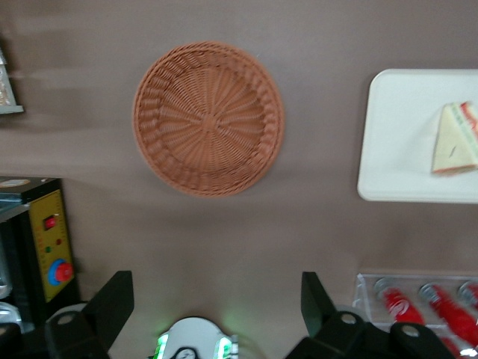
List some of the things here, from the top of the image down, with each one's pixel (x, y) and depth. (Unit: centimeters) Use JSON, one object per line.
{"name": "white tray", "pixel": [405, 106], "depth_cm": 57.8}
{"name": "brown wicker basket", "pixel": [208, 121], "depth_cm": 59.9}
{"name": "clear plastic container", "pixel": [368, 299], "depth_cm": 68.5}
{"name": "red bottle", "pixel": [397, 304], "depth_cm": 59.7}
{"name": "red bottle", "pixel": [458, 321], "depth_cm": 58.5}

